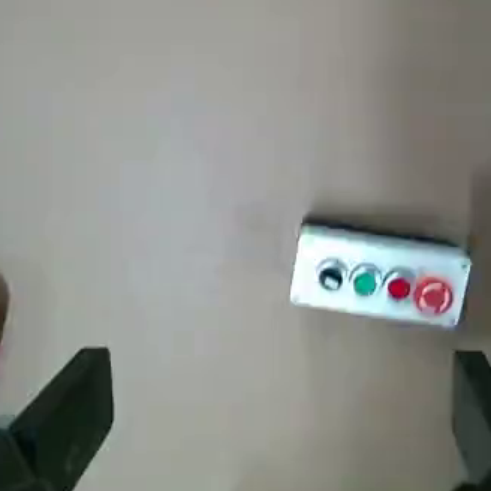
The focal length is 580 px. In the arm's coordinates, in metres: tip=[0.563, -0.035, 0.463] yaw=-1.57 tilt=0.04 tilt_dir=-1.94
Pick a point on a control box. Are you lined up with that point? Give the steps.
Control box: pixel (377, 277)
Going straight down, the gripper lands at: (300, 157)
Offset right in the picture ≈ 0.074 m
Offset up in the picture ≈ -0.109 m
Picture right, in the arm's axes = (cos(yaw), sin(yaw)) = (cos(-1.57), sin(-1.57)) = (0.001, -1.000)
Picture up, in the arm's axes = (-sin(yaw), cos(yaw)) = (1.000, 0.001)
Move = offset right × picture right + offset up × picture up = 0.074 × (0.001, -1.000) + (-0.109) × (1.000, 0.001) = (-0.109, -0.074) m
Target = tip + move = (0.563, -0.035) + (-0.109, -0.074) = (0.454, -0.109) m
Length of the move = √((-0.109)² + (-0.074)²) = 0.132 m
Lined up (within 0.02 m)? 0.132 ≥ 0.02, so no
